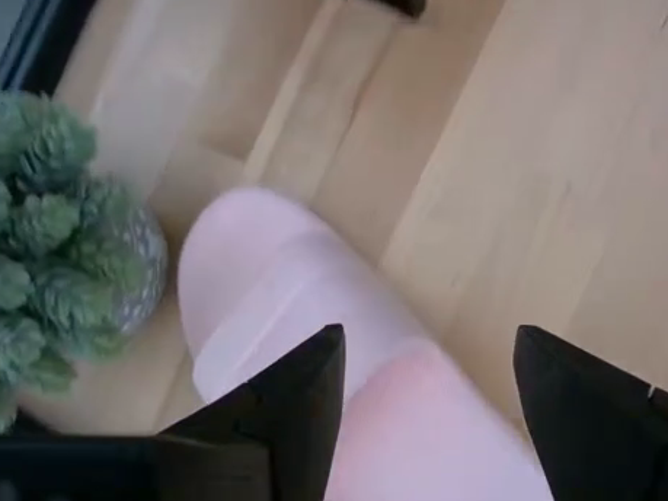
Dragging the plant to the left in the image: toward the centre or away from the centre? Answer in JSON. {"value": "away from the centre"}
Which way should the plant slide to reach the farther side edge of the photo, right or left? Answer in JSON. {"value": "right"}
